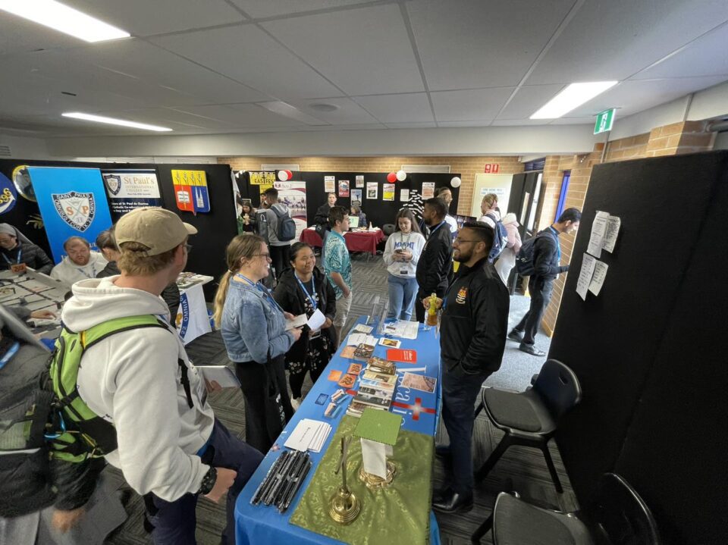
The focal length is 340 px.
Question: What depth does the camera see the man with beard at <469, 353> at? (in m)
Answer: 1.630 m or so.

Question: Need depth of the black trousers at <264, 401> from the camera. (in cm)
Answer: Looks like 177.2 cm.

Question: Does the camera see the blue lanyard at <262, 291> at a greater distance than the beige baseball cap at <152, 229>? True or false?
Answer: True.

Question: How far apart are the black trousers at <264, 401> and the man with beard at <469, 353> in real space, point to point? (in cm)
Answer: Close to 108.4 cm.

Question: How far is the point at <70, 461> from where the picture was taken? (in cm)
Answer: Around 111.4 cm.

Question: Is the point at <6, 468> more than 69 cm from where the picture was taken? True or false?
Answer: True.

